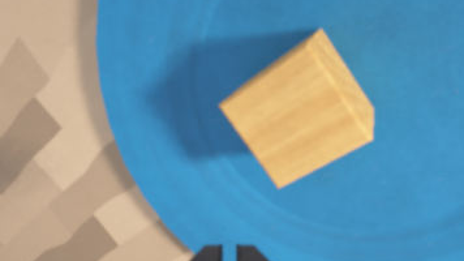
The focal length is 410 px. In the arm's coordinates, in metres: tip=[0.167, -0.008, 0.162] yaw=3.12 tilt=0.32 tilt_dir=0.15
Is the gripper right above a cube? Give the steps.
Cube: pixel (301, 111)
Going straight down, the gripper lands at: (286, 141)
Offset right in the picture ≈ 0.013 m
Offset up in the picture ≈ 0.031 m
Picture right, in the arm's axes = (cos(yaw), sin(yaw)) = (cos(3.12), sin(3.12)) = (-1.000, 0.022)
Picture up, in the arm's axes = (-sin(yaw), cos(yaw)) = (-0.022, -1.000)
Move = offset right · picture right + offset up · picture up = 0.013 · (-1.000, 0.022) + 0.031 · (-0.022, -1.000) = (-0.014, -0.031) m
New position = tip + move = (0.167, -0.008) + (-0.014, -0.031) = (0.153, -0.039) m
Distance to move = √((-0.014)² + (-0.031)²) = 0.034 m
Lined up (within 0.02 m)? 0.034 ≥ 0.02, so no
